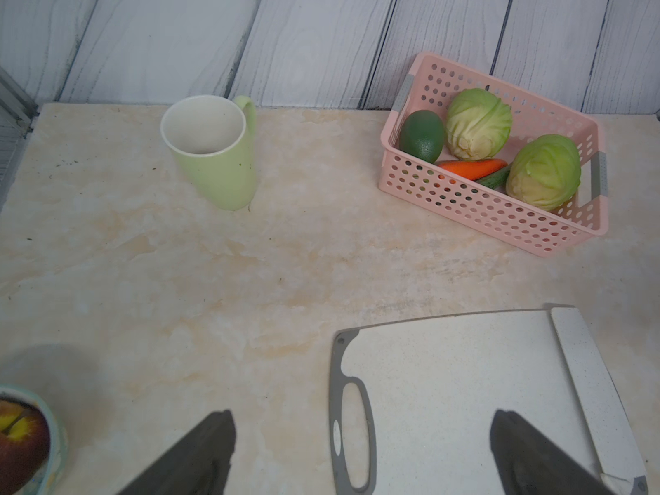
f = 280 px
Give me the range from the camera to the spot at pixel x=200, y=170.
approximately 297mm
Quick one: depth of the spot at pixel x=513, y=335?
approximately 318mm
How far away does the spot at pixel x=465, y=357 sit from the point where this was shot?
approximately 305mm
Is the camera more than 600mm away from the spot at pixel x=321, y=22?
no
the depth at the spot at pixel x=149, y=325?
approximately 306mm
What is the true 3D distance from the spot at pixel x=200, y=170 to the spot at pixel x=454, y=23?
approximately 397mm
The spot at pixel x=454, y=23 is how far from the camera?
approximately 394mm
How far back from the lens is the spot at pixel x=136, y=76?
approximately 424mm
